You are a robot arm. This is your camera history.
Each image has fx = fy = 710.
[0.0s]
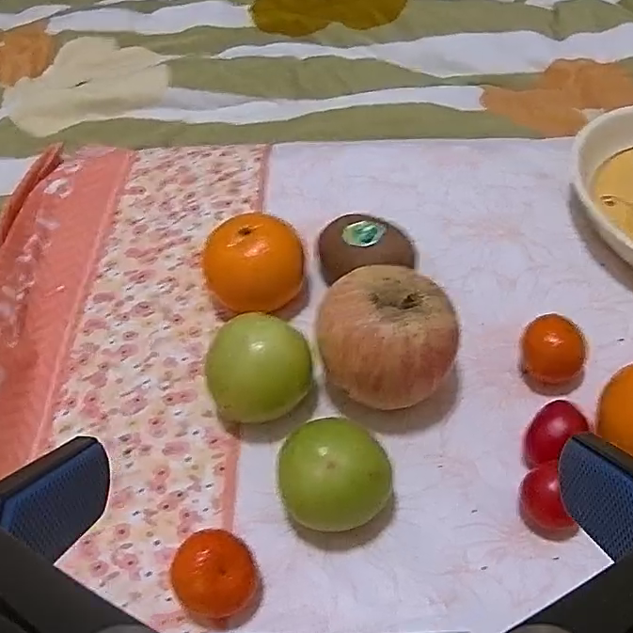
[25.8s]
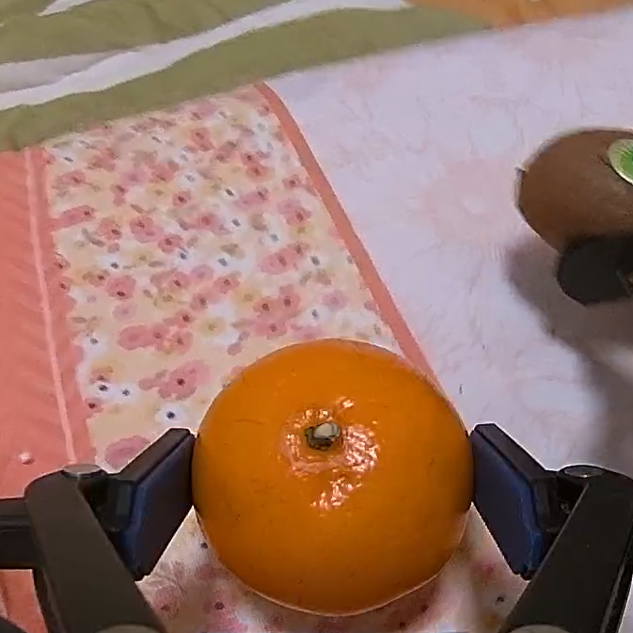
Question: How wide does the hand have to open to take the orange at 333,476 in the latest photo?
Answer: That'd be about 5.5cm.

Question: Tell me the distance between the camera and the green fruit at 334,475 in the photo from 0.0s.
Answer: About 29.4cm.

